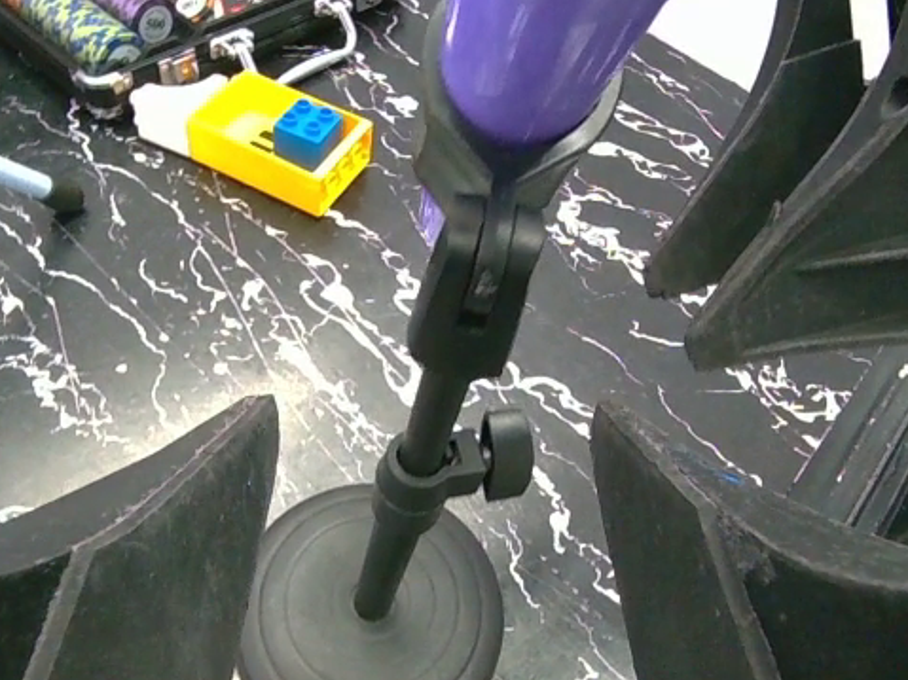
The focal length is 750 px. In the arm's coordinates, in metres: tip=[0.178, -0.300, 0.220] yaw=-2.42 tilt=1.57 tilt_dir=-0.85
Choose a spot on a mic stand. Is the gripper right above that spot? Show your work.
Mic stand: at (370, 654)
Spot straight below the gripper: (433, 418)
Offset right in the picture ≈ 0.008 m (measured in the arm's xy plane; from this camera angle, the point appears left of the landing spot)
Offset up in the picture ≈ 0.013 m (measured in the arm's xy plane; from this camera angle, the point appears below the landing spot)
Picture right, in the arm's axes = (cos(yaw), sin(yaw)) = (cos(-2.42), sin(-2.42)) = (-0.751, -0.661)
Picture up, in the arm's axes = (-sin(yaw), cos(yaw)) = (0.661, -0.751)
Move = offset right × picture right + offset up × picture up = 0.008 × (-0.751, -0.661) + 0.013 × (0.661, -0.751) = (0.003, -0.015) m
Goal = tip + move = (0.178, -0.300) + (0.003, -0.015) = (0.181, -0.315) m
Length of the move = √(0.003² + (-0.015)²) = 0.015 m
Lined up (within 0.02 m)? 0.015 < 0.02, so yes
